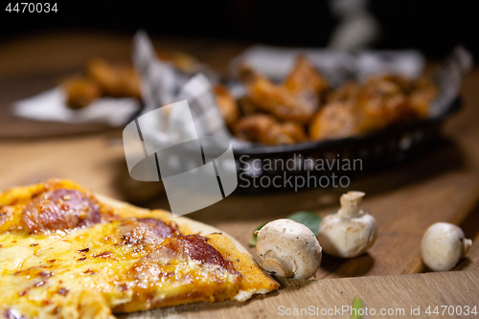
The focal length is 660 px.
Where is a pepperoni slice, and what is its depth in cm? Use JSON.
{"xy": [60, 211], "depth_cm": 37.7}
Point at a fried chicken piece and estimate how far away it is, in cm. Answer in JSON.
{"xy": [287, 93], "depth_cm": 54.6}
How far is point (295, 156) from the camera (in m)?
0.461
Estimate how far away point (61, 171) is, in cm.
54.3
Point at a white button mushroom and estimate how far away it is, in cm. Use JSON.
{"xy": [288, 249], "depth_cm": 34.8}
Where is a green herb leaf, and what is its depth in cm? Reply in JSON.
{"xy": [299, 218], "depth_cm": 41.0}
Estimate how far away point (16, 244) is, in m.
0.359
